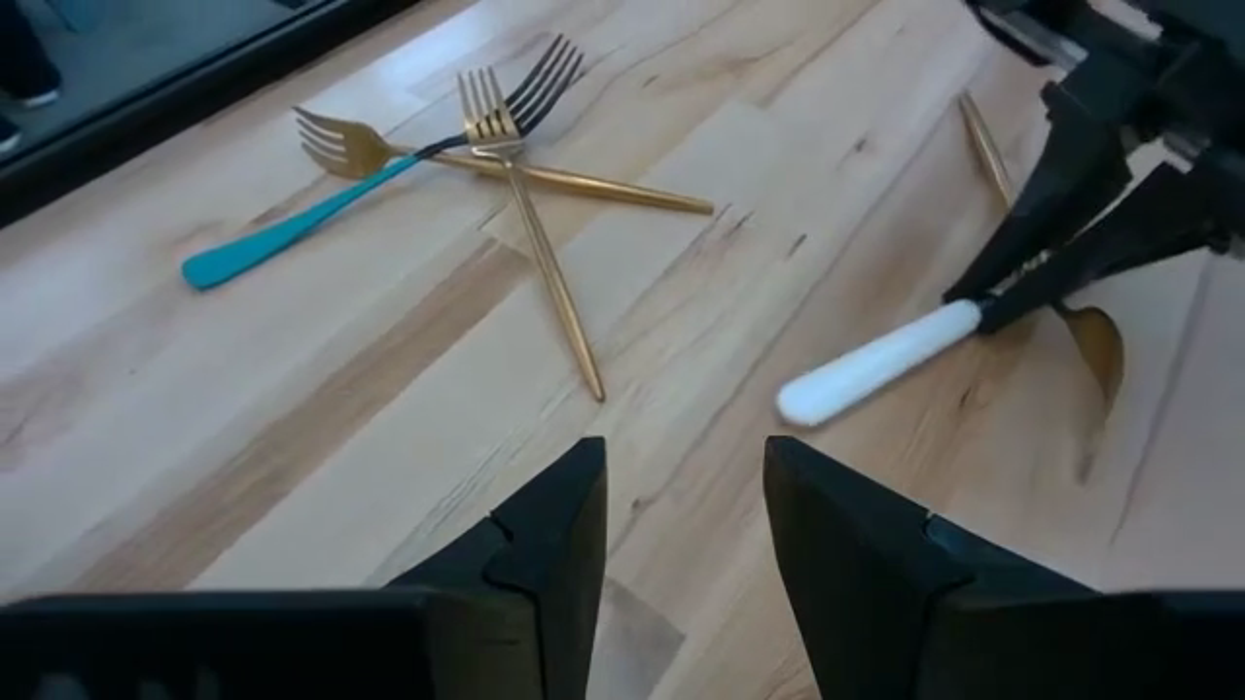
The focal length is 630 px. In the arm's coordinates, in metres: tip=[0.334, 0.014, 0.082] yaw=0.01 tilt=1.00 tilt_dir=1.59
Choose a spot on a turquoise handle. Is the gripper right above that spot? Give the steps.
Turquoise handle: pixel (226, 261)
Going straight down, the gripper lands at: (669, 614)
Gap right in the image ≈ -0.190 m
Gap up in the image ≈ 0.148 m
Image right, in the arm's axes = (cos(yaw), sin(yaw)) = (cos(0.01), sin(0.01)) = (1.000, 0.010)
Image up, in the arm's axes = (-sin(yaw), cos(yaw)) = (-0.010, 1.000)
Move = gap right · image right + gap up · image up = -0.190 · (1.000, 0.010) + 0.148 · (-0.010, 1.000) = (-0.191, 0.146) m
Goal = tip + move = (0.334, 0.014) + (-0.191, 0.146) = (0.143, 0.160) m
Length of the move = √((-0.191)² + 0.146²) = 0.240 m
Lined up (within 0.02 m)? 0.240 ≥ 0.02, so no
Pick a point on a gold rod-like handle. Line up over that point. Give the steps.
Gold rod-like handle: pixel (547, 261)
Going straight down, the gripper lands at: (669, 614)
Gap right in the image ≈ -0.047 m
Gap up in the image ≈ 0.141 m
Image right, in the arm's axes = (cos(yaw), sin(yaw)) = (cos(0.01), sin(0.01)) = (1.000, 0.010)
Image up, in the arm's axes = (-sin(yaw), cos(yaw)) = (-0.010, 1.000)
Move = gap right · image right + gap up · image up = -0.047 · (1.000, 0.010) + 0.141 · (-0.010, 1.000) = (-0.048, 0.141) m
Goal = tip + move = (0.334, 0.014) + (-0.048, 0.141) = (0.286, 0.155) m
Length of the move = √((-0.048)² + 0.141²) = 0.149 m
Lined up before moving (within 0.02 m)? 0.149 ≥ 0.02, so no
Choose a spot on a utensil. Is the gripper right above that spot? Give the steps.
Utensil: pixel (495, 137)
Going straight down, the gripper lands at: (669, 614)
Gap right in the image ≈ -0.078 m
Gap up in the image ≈ 0.220 m
Image right, in the arm's axes = (cos(yaw), sin(yaw)) = (cos(0.01), sin(0.01)) = (1.000, 0.010)
Image up, in the arm's axes = (-sin(yaw), cos(yaw)) = (-0.010, 1.000)
Move = gap right · image right + gap up · image up = -0.078 · (1.000, 0.010) + 0.220 · (-0.010, 1.000) = (-0.080, 0.219) m
Goal = tip + move = (0.334, 0.014) + (-0.080, 0.219) = (0.254, 0.233) m
Length of the move = √((-0.080)² + 0.219²) = 0.233 m
Lined up (within 0.02 m)? 0.233 ≥ 0.02, so no
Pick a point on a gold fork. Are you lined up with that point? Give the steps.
Gold fork: pixel (347, 148)
Going straight down, the gripper lands at: (669, 614)
Gap right in the image ≈ -0.148 m
Gap up in the image ≈ 0.211 m
Image right, in the arm's axes = (cos(yaw), sin(yaw)) = (cos(0.01), sin(0.01)) = (1.000, 0.010)
Image up, in the arm's axes = (-sin(yaw), cos(yaw)) = (-0.010, 1.000)
Move = gap right · image right + gap up · image up = -0.148 · (1.000, 0.010) + 0.211 · (-0.010, 1.000) = (-0.150, 0.210) m
Goal = tip + move = (0.334, 0.014) + (-0.150, 0.210) = (0.184, 0.224) m
Length of the move = √((-0.150)² + 0.210²) = 0.258 m
Lined up (within 0.02 m)? 0.258 ≥ 0.02, so no
